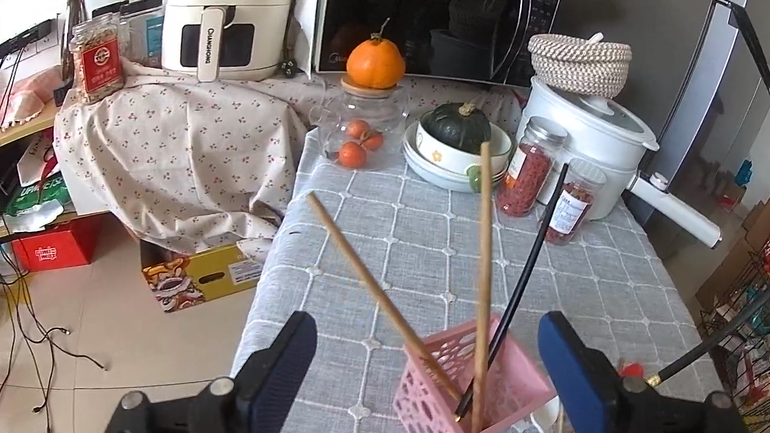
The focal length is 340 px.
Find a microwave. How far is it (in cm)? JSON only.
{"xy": [463, 10], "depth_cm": 50.1}
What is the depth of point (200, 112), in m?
0.431
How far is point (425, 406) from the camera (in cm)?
20.1
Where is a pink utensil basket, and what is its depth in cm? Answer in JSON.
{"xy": [516, 387], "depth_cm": 21.8}
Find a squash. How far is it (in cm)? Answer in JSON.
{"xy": [461, 128], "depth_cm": 48.2}
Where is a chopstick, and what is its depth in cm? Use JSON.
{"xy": [405, 330], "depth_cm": 18.7}
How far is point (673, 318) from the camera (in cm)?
40.4
